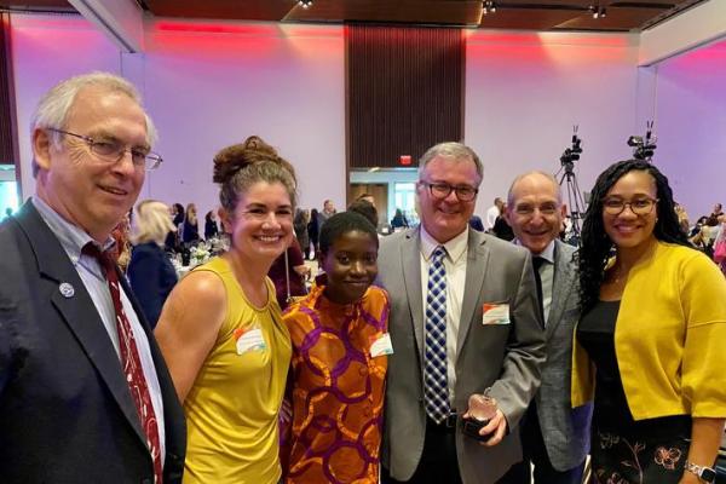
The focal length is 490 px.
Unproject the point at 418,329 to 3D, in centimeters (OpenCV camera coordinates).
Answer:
(19, 30, 165)

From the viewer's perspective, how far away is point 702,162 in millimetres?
13820

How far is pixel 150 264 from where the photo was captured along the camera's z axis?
137 inches

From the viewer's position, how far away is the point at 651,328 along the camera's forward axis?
62.4 inches

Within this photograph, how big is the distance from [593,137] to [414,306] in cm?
1343

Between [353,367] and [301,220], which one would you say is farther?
[301,220]

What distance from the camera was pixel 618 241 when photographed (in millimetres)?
1711

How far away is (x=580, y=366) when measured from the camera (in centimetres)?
182

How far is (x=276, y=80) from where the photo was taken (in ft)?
40.0

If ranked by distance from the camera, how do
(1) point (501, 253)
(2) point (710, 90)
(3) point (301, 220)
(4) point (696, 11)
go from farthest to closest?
1. (2) point (710, 90)
2. (4) point (696, 11)
3. (3) point (301, 220)
4. (1) point (501, 253)

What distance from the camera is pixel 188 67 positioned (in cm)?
1181

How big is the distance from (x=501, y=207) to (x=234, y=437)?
872 cm

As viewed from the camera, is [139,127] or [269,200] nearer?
[139,127]

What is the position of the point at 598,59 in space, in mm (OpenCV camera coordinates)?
(6335, -4902, 13203)

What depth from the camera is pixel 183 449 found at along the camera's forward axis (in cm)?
119

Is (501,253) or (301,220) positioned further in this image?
(301,220)

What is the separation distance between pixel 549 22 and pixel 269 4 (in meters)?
6.77

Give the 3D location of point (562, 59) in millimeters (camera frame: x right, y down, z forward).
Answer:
(5288, -4838, 13031)

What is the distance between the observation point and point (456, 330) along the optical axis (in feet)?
5.49

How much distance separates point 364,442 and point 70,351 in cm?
100

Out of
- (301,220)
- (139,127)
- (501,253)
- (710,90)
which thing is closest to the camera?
(139,127)

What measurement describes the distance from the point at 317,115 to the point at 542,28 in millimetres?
6167

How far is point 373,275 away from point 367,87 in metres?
11.6
